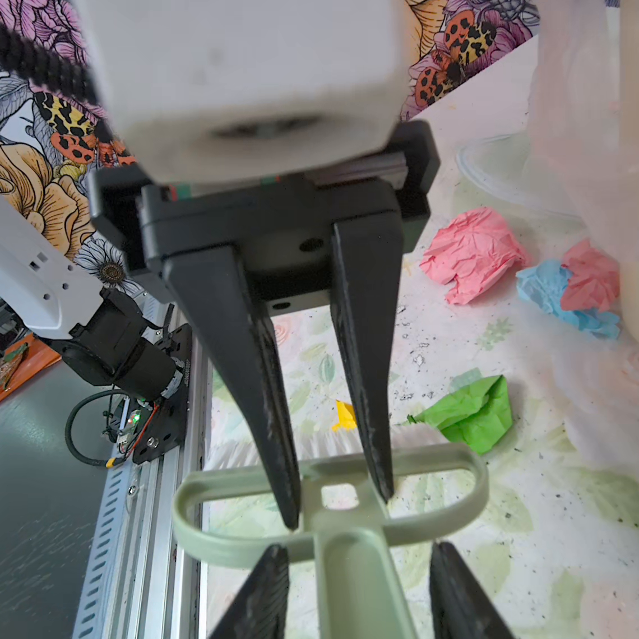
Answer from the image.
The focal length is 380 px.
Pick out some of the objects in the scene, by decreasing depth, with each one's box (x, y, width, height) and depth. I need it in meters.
1. clear plastic lid: [456, 131, 125, 90]; 0.451 m
2. pink crumpled paper: [420, 208, 109, 96]; 0.354 m
3. blue crumpled paper: [517, 260, 103, 79]; 0.319 m
4. green crumpled paper: [409, 375, 104, 80]; 0.281 m
5. pink crumpled paper: [560, 238, 60, 74]; 0.267 m

